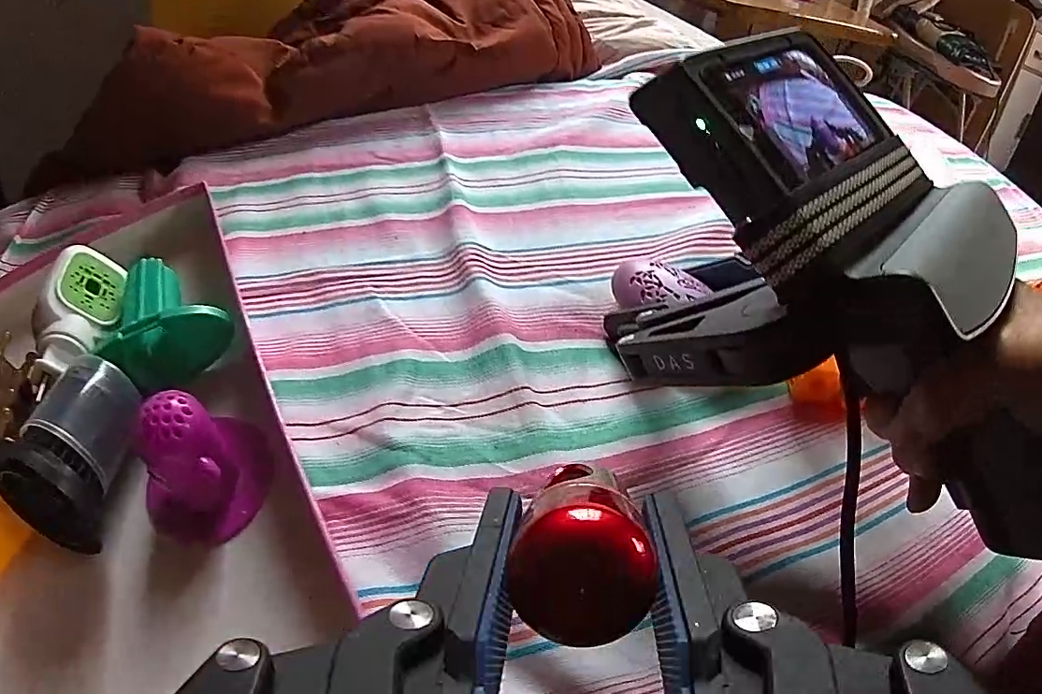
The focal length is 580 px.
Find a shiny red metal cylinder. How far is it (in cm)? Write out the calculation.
Pixel: (584, 590)
Endpoints: (510, 556), (657, 556)
Size in the image = 657 - 510 = 147 px
Real size ≈ 2.5 cm
Depth = focal length × real size / size in the image = 580 × 2.5 / 147 = 9.9 cm
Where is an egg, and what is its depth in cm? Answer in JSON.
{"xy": [658, 286], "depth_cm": 27.2}
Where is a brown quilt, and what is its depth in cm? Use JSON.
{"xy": [397, 29], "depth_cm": 39.3}
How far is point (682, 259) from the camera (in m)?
0.325
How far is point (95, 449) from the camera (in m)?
0.153
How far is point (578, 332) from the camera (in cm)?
27.8
